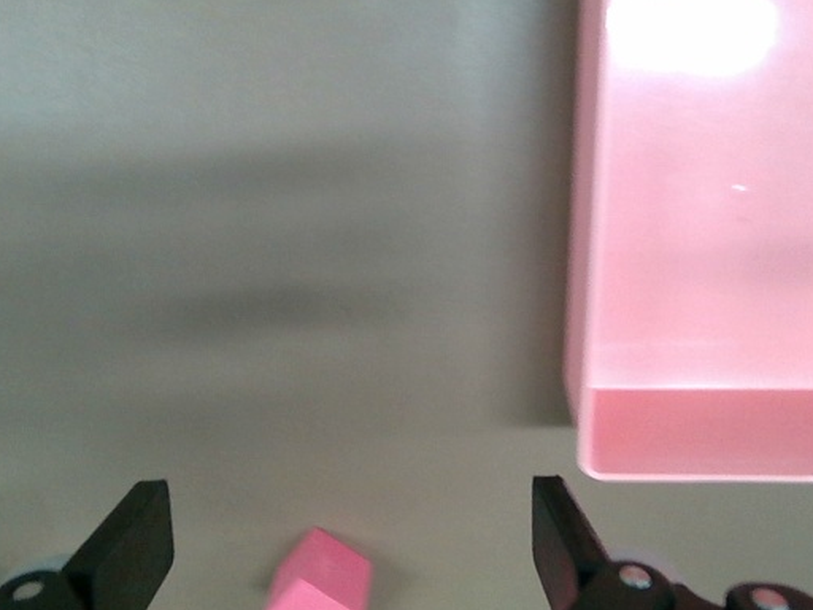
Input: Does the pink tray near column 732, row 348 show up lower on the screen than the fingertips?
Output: No.
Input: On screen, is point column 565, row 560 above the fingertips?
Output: No.
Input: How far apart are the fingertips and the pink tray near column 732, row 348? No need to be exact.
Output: Around 15 inches, I'd say.
